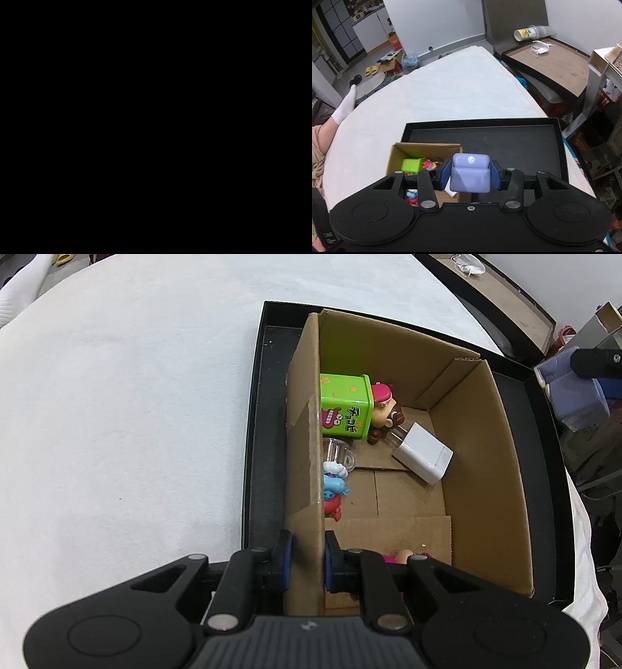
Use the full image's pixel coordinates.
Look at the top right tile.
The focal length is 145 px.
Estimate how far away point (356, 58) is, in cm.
212.5
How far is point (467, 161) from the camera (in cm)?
13.3
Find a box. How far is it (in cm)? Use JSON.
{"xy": [420, 153], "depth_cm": 30.5}
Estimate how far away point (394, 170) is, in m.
0.270
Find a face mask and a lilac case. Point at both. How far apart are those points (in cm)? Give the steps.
Face mask: at (540, 49), depth ≈ 55.1 cm
Lilac case: at (470, 179), depth ≈ 12.6 cm
Difference in the image plane ≈ 53.3 cm
Depth difference = 55.1 - 12.6 = 42.5 cm
Total distance = √(difference in the image plane² + depth difference²) = √(53.3² + 42.5²) = 68.2 cm
